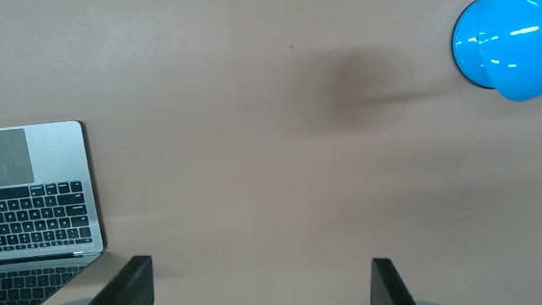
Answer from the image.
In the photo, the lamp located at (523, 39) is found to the right of the gripper.
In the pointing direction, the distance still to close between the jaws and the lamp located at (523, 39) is 16.7 centimetres.
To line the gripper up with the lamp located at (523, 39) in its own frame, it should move 21.4 centimetres right and 11.9 centimetres up.
